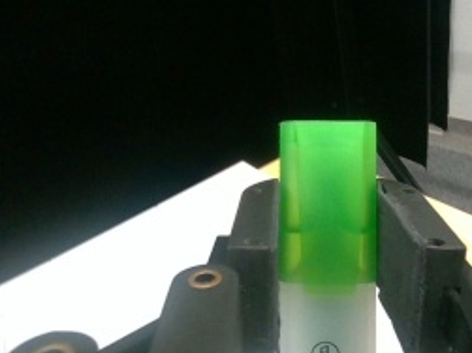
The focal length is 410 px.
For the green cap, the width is 2.2 cm.
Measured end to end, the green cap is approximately 3.8 cm.
